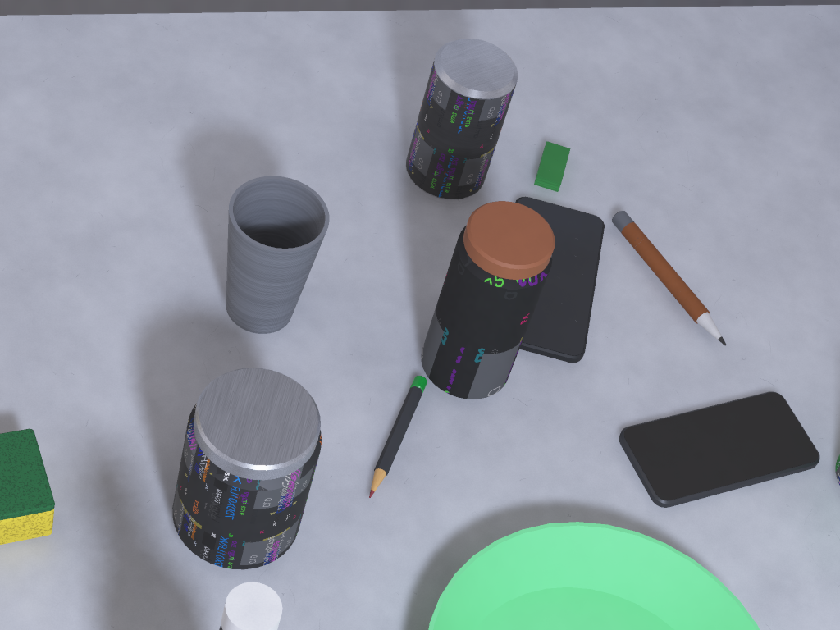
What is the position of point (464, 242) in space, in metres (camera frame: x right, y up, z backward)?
(0.031, 0.050, -1.299)

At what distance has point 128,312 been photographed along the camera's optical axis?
138.4 centimetres

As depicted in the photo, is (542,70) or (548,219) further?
(542,70)

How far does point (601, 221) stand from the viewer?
1.529m

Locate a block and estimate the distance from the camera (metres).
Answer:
(552, 166), 1.554 metres

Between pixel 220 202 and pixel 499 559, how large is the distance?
385 mm

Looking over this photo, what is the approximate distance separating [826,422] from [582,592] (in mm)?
272

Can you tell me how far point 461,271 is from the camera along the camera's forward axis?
4.282ft

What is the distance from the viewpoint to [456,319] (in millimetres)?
1333

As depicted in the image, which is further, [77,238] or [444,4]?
[444,4]

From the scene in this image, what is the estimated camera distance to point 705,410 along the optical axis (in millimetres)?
1424

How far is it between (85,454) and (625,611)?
0.387 meters

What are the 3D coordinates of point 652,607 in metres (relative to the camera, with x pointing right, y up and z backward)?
(0.161, -0.202, -1.303)

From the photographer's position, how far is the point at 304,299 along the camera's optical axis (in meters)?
1.426

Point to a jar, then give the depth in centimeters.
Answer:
(487, 299), 130.4 centimeters

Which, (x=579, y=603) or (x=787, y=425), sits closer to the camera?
(x=579, y=603)

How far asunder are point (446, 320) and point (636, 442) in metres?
0.174

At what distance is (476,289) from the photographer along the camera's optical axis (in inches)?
51.24

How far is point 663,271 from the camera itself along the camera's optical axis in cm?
150.2
